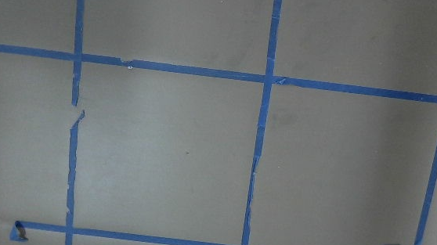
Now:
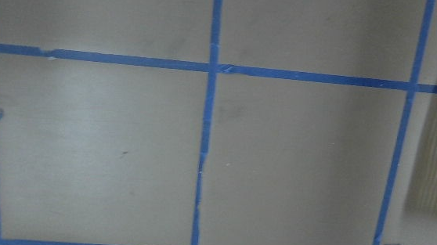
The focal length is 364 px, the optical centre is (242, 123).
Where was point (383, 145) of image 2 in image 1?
[423, 154]
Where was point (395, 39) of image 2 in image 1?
[434, 57]
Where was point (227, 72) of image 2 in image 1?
[281, 83]
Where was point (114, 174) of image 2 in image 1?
[176, 172]
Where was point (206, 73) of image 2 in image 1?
[262, 84]
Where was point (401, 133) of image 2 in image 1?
out of view
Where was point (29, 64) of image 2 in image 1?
[111, 72]
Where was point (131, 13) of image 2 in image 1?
[201, 31]
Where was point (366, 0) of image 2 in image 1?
[408, 22]
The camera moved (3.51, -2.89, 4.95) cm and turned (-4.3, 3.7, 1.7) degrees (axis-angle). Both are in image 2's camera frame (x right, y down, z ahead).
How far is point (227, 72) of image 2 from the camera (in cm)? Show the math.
In image 1: (281, 83)
Lens distortion: small
With the camera's turn undone = (281, 83) rotated by (4.3, -3.7, -1.7) degrees = (256, 55)
Parallax in x = 256 - 227 = 29 px
Pixels from centre = 256 - 242 = 14 px
Depth = (focal length * move right - pixels from centre * move ahead) / parallax = (364 * 3.51 - 14 * 4.95) / 29 = (1277.64 - 69.3) / 29 = 1208.34 / 29 = 41.7 cm
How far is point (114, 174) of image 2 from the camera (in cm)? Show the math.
In image 1: (176, 172)
Lens distortion: small
With the camera's turn undone = (176, 172) rotated by (4.3, -3.7, -1.7) degrees = (153, 147)
Parallax in x = 153 - 114 = 39 px
Pixels from centre = 153 - 242 = -89 px
Depth = (focal length * move right - pixels from centre * move ahead) / parallax = (364 * 3.51 - (-89) * 4.95) / 39 = (1277.64 - (-440.55)) / 39 = 1718.19 / 39 = 44.1 cm
